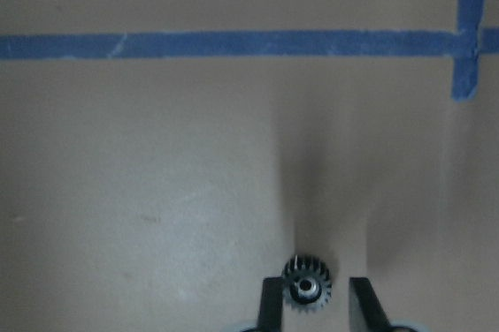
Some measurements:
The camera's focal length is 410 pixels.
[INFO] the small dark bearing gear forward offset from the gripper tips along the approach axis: 0.6 inches.
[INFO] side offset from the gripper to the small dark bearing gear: Left: 0.1 inches.
